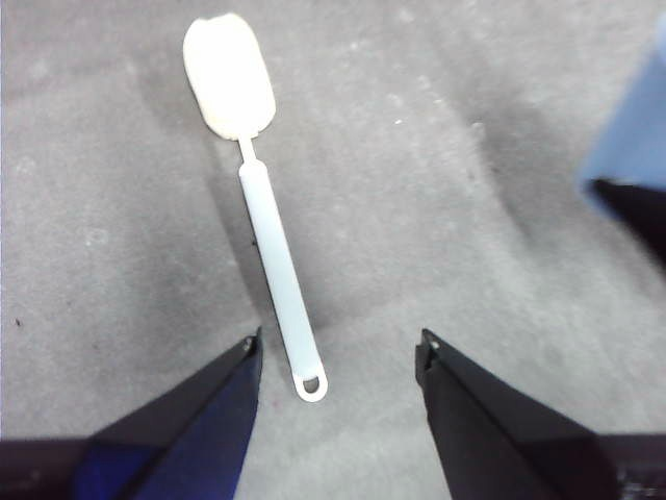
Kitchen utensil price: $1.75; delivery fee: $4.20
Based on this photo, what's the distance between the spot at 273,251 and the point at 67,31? 253 millimetres
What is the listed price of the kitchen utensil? $1.75
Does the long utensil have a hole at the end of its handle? Yes, it does.
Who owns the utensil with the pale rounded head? I can't tell from the photo who owns it.
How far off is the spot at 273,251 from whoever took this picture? 310 millimetres
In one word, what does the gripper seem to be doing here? Grasping
